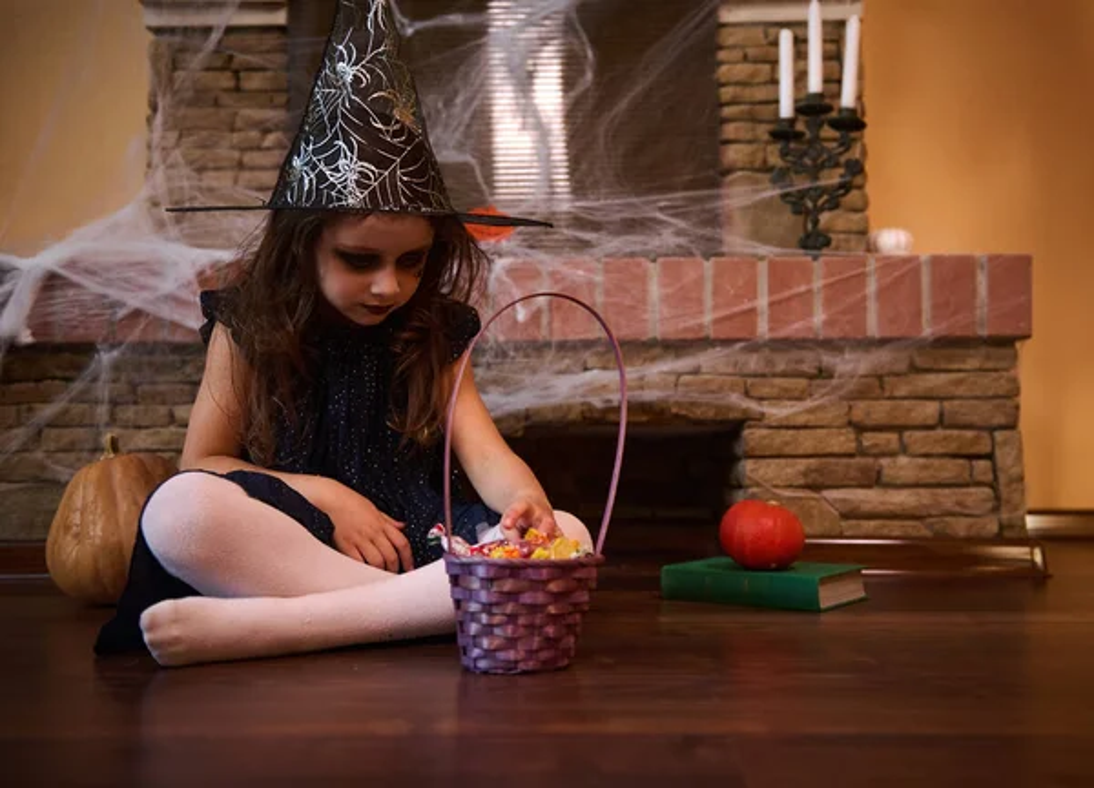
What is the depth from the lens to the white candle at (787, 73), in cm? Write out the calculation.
Edge pixels: (786, 29), (786, 119)
Real span across the line of sight ~ 18.2 cm
Apparent span = 119 - 29 = 90 px
Focal length ~ 1270 px
Depth = focal length * real span / apparent span = 1270 * 18.2 / 90 = 256.8 cm
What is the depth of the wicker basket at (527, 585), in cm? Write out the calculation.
Edge pixels: (541, 291), (527, 672)
Real span across the line of sight ~ 37.9 cm
Apparent span = sqrt((541 - 527)**2 + (672 - 291)**2) = 381 px
Depth = focal length * real span / apparent span = 1270 * 37.9 / 381 = 126.3 cm
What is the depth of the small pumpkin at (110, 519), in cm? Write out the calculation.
Edge pixels: (142, 453), (79, 601)
Real span across the line of sight ~ 24.4 cm
Apparent span = sqrt((142 - 79)**2 + (601 - 453)**2) = 161 px
Depth = focal length * real span / apparent span = 1270 * 24.4 / 161 = 192.5 cm
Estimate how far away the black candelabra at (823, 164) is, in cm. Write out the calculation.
Edge pixels: (822, 95), (821, 251)
Real span across the line of sight ~ 32.0 cm
Apparent span = sqrt((822 - 821)**2 + (251 - 95)**2) = 156 px
Depth = focal length * real span / apparent span = 1270 * 32.0 / 156 = 260.5 cm
